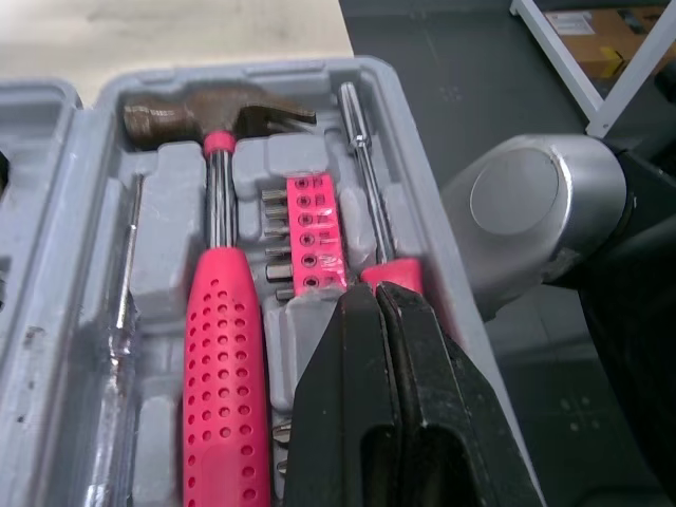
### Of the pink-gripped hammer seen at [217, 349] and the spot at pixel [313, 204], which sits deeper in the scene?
The spot at pixel [313, 204]

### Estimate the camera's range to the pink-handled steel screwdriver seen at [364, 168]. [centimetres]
Roughly 15 cm

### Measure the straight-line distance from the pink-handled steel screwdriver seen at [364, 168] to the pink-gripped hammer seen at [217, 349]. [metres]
Roughly 0.08 m

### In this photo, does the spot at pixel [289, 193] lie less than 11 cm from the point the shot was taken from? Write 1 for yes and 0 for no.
0

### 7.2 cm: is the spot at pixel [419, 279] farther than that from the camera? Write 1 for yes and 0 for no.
1

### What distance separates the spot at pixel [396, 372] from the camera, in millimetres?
Roughly 66 mm

